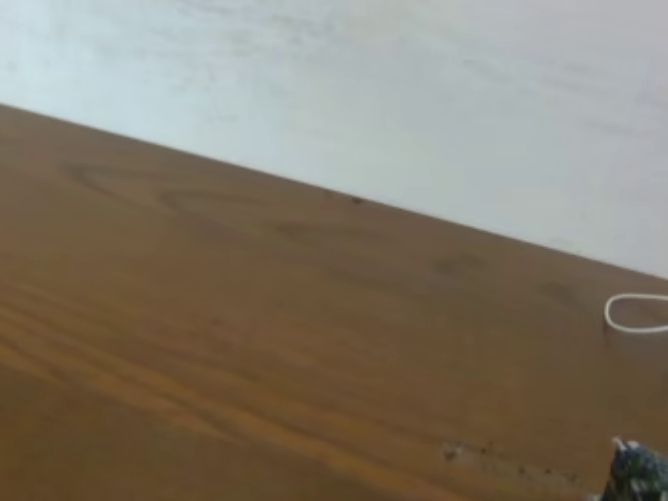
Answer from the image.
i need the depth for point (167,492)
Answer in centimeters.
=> 28.7 cm.
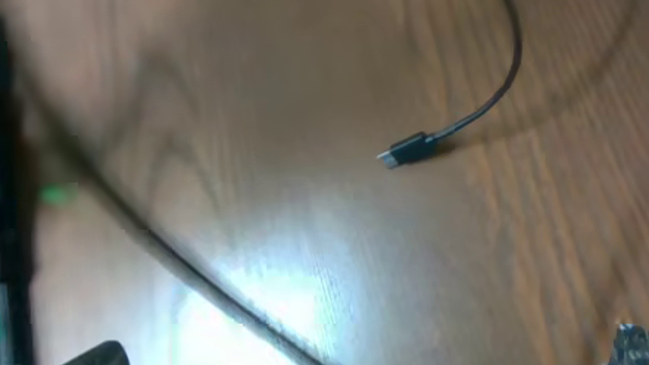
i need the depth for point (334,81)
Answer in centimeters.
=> 37.5 cm.
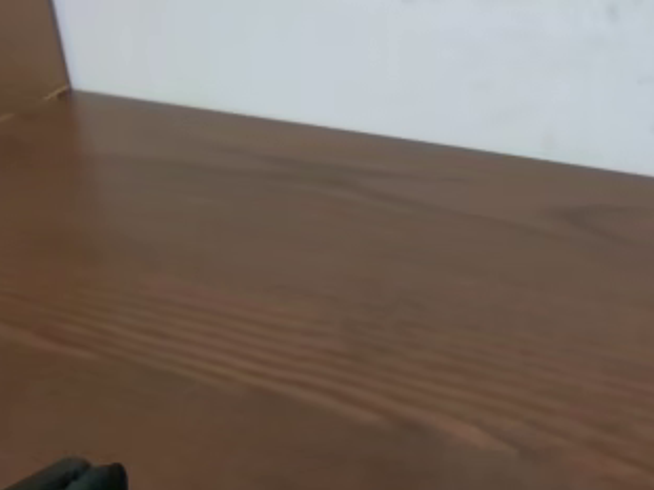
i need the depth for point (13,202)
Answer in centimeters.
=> 53.8 cm.
